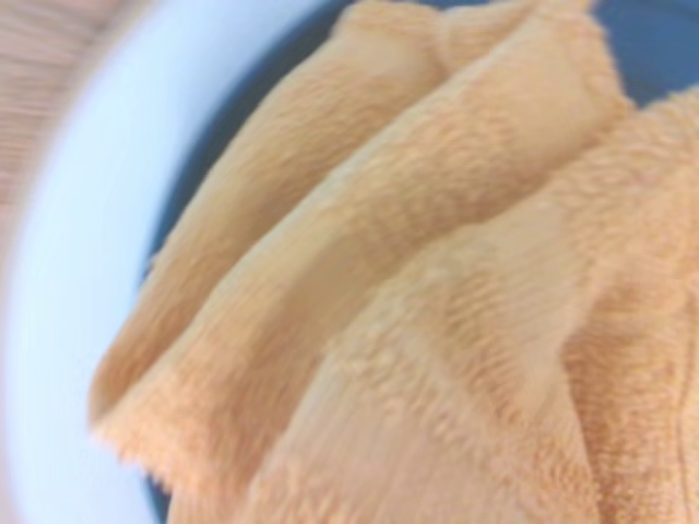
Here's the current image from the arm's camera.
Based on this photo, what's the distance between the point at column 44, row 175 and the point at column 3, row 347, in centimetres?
4.6 centimeters or so.
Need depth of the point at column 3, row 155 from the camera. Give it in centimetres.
It's 17.9 centimeters away.
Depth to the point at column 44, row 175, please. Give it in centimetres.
Looks like 17.3 centimeters.
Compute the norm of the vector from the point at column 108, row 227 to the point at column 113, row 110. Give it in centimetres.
3.1 centimeters or so.
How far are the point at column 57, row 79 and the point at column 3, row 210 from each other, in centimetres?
approx 3.8 centimeters
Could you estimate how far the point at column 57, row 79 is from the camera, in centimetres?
That's 18.1 centimeters.
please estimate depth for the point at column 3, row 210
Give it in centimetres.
Around 17.7 centimeters.
